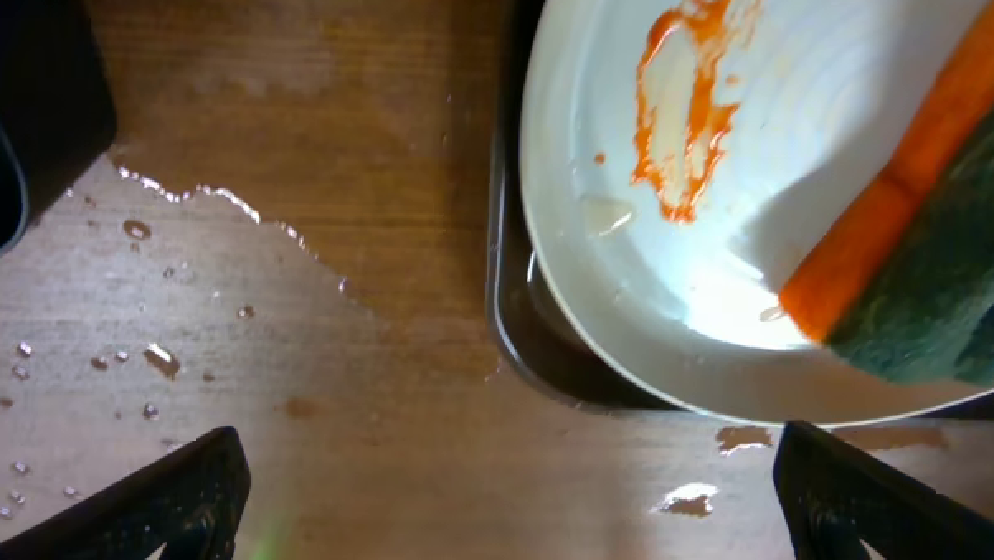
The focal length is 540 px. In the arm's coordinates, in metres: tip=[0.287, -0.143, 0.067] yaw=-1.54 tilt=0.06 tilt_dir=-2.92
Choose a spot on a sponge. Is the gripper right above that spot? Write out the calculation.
Sponge: at (941, 263)
Going straight down, the gripper lands at: (510, 256)
Offset right in the image ≈ 0.105 m
Offset up in the image ≈ 0.015 m
Image right, in the arm's axes = (cos(yaw), sin(yaw)) = (cos(-1.54), sin(-1.54)) = (0.031, -1.000)
Image up, in the arm's axes = (-sin(yaw), cos(yaw)) = (1.000, 0.031)
Move = offset right × image right + offset up × image up = 0.105 × (0.031, -1.000) + 0.015 × (1.000, 0.031) = (0.018, -0.105) m
Goal = tip + move = (0.287, -0.143) + (0.018, -0.105) = (0.305, -0.248) m
Distance to move = √(0.018² + (-0.105)²) = 0.107 m
Lined up (within 0.02 m)? 0.107 ≥ 0.02, so no
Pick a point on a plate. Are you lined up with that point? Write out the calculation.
Plate: at (762, 114)
Going straight down, the gripper lands at: (510, 256)
Offset right in the image ≈ 0.065 m
Offset up in the image ≈ 0.043 m
Image right, in the arm's axes = (cos(yaw), sin(yaw)) = (cos(-1.54), sin(-1.54)) = (0.031, -1.000)
Image up, in the arm's axes = (-sin(yaw), cos(yaw)) = (1.000, 0.031)
Move = offset right × image right + offset up × image up = 0.065 × (0.031, -1.000) + 0.043 × (1.000, 0.031) = (0.045, -0.064) m
Goal = tip + move = (0.287, -0.143) + (0.045, -0.064) = (0.332, -0.207) m
Distance to move = √(0.045² + (-0.064)²) = 0.078 m
Lined up (within 0.02 m)? 0.078 ≥ 0.02, so no
